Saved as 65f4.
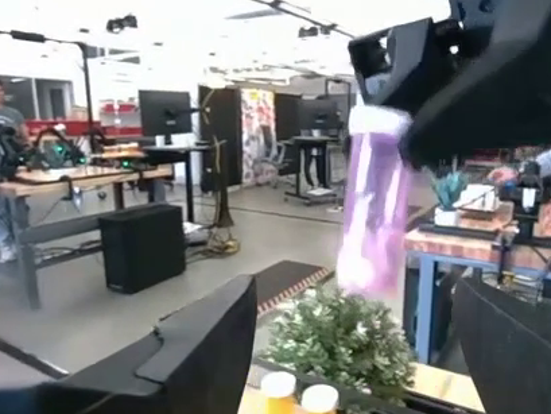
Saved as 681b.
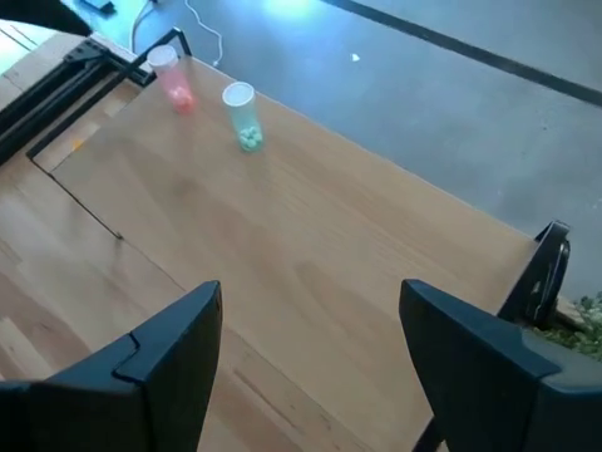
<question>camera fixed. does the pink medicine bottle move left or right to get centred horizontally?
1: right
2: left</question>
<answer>1</answer>
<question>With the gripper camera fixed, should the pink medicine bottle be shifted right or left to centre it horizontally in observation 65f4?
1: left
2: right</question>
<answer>1</answer>
